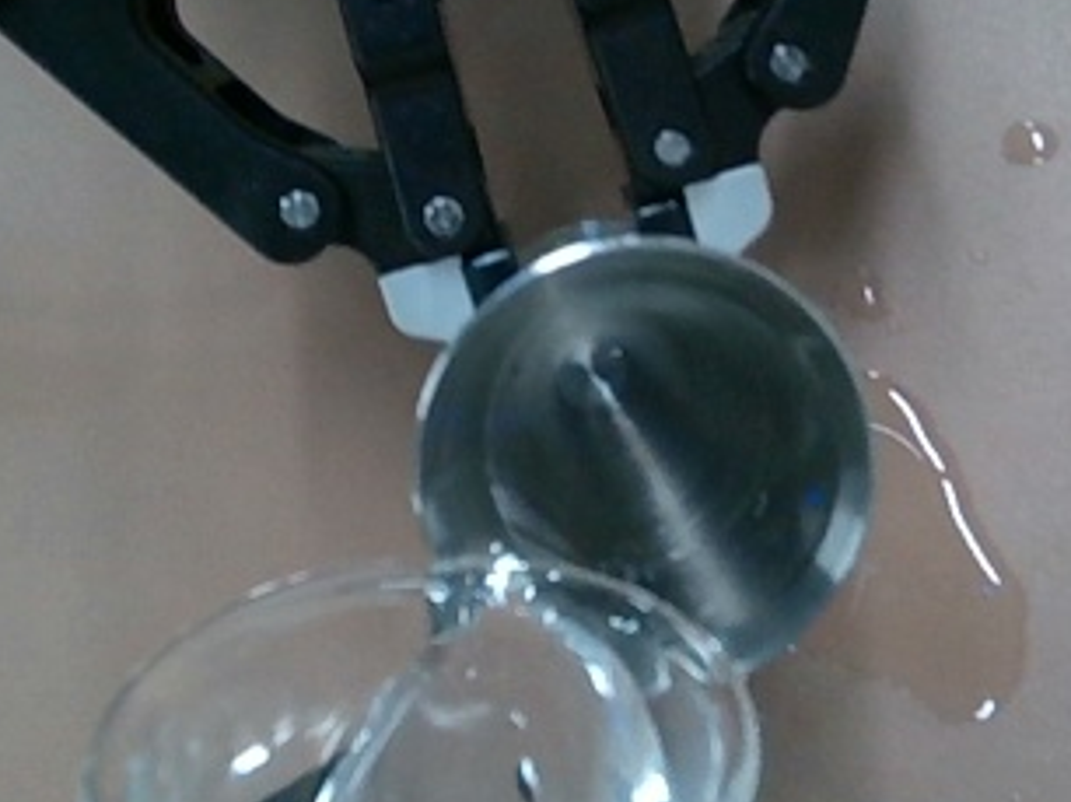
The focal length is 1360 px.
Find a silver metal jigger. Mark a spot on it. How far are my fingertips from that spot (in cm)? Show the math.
Where the fingertips would meet: pixel (493, 780), depth ≈ 16.4 cm
Silver metal jigger: pixel (642, 439), depth ≈ 14.8 cm
Ahead = object depth - fingertip depth = 14.8 - 16.4 = -1.6 cm
Right of the fingertips ≈ 1.7 cm
Down from the fingertips ≈ -4.3 cm
Distance = sqrt(ahead^2 + right^2 + down^2) = sqrt((-1.6)^2 + 1.7^2 + (-4.3)^2) = 4.9 cm
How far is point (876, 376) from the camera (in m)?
0.26
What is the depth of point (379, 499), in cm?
28.8
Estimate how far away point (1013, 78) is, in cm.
25.7
